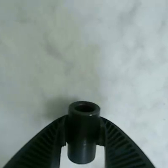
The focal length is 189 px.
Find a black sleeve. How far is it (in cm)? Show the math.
Location: (84, 134)
Edge pixels: (84, 101), (84, 164)
Apparent span = 164 - 101 = 63 px
True span: about 4.2 cm
Distance = focal length * true span / apparent span = 189 * 4.2 / 63 = 12.6 cm
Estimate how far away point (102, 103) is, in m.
0.135
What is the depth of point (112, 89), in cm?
13.3
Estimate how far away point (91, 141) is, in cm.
12.1
